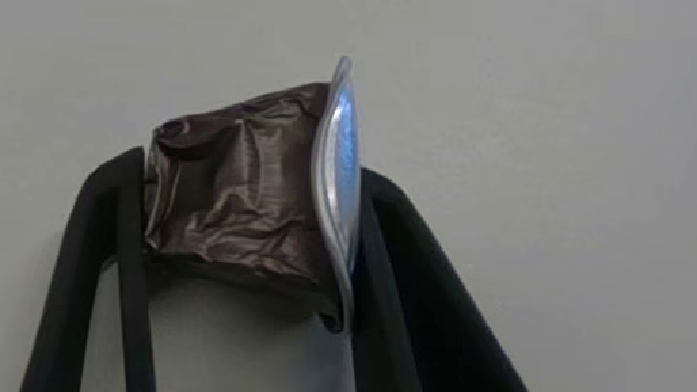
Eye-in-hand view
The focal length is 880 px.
please estimate depth for the coffee capsule at (251,194)
(Unit: inches) No need to be exact. Answer in JSON.

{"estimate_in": 4}

How far is it from the surface at (267,233) over to the surface at (654,111), in inches? No need to be exact. Answer in JSON.

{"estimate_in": 3}

How far off is the surface at (209,248) from whoever took this picture, in inches? No need to be exact. Answer in JSON.

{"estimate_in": 4}

I want to know how far the surface at (105,75) is from the camera. (Unit: inches) No need to be exact. Answer in JSON.

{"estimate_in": 5}

Which object, the surface at (654,111) or the surface at (267,233), has more distance to the camera? Answer in JSON.

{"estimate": "surface at (654,111)"}

